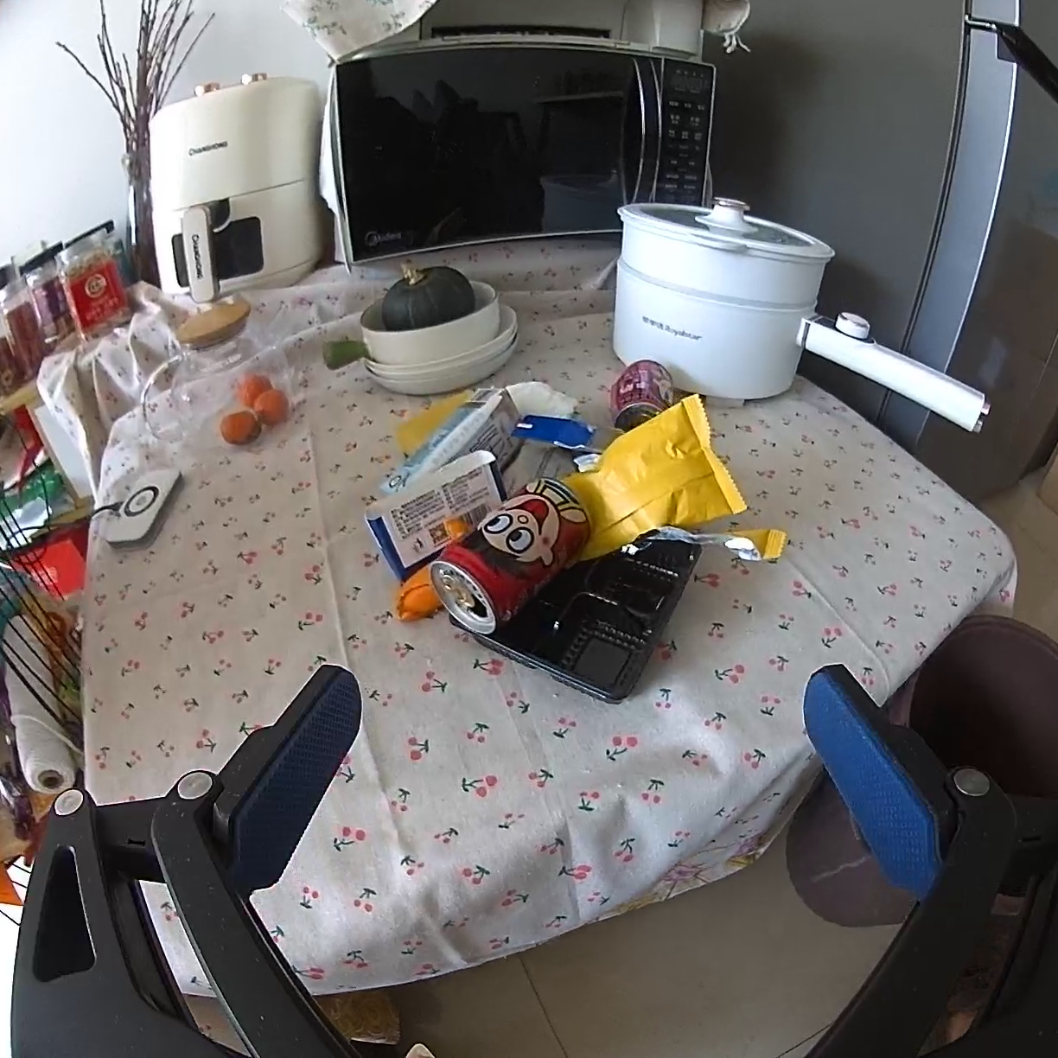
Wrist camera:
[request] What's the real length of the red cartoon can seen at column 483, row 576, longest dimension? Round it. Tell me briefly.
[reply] It comes to about 9cm.
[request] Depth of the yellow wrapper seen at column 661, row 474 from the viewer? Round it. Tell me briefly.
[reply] It's roughly 30cm from the lens.
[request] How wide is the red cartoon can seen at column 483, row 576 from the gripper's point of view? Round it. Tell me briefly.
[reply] Roughly 5cm.
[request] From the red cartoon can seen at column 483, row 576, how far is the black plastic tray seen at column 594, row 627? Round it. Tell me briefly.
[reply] It comes to 7cm.
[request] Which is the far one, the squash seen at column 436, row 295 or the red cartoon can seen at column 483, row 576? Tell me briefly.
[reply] The squash is the farther one.
